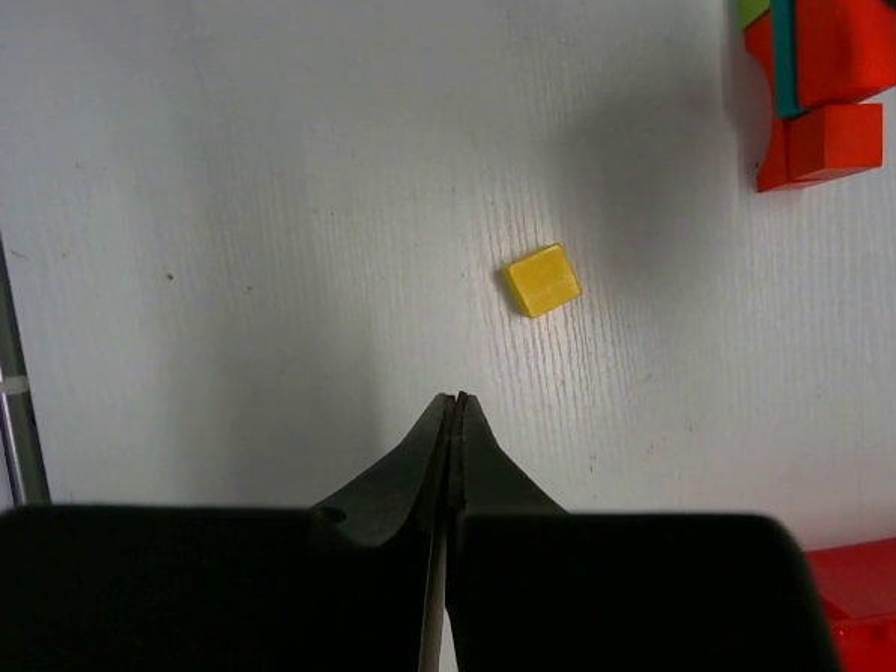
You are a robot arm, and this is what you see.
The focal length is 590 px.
- Which border of the image, left or right, is farther from the teal block located at <779, 26>?
= left
- Suppose someone pokes the red block located at <847, 30> so it slides left in the picture; does it go away from the centre or toward the centre of the frame?
= toward the centre
- Imagine looking back at the camera from the far side of the scene. Would the teal block located at <779, 26> be on your right or left compared to the yellow cube located at <543, 281>?
= left
